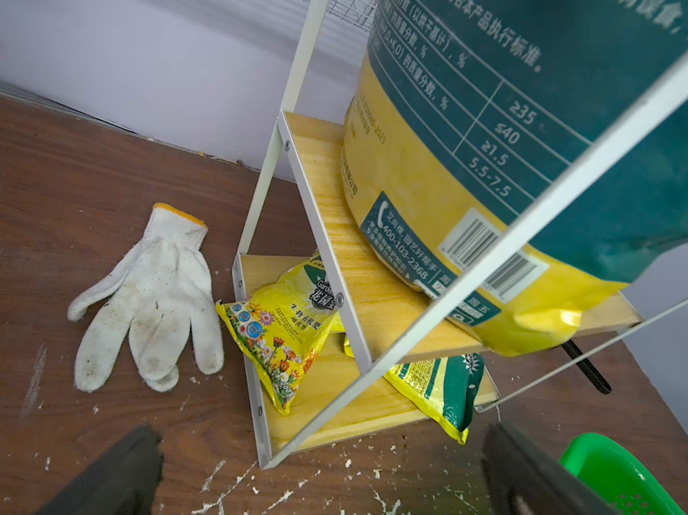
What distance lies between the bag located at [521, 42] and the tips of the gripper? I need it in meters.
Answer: 0.134 m.
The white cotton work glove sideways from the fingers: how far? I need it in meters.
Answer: 0.162 m left.
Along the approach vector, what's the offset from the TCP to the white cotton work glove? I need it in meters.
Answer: 0.234 m.
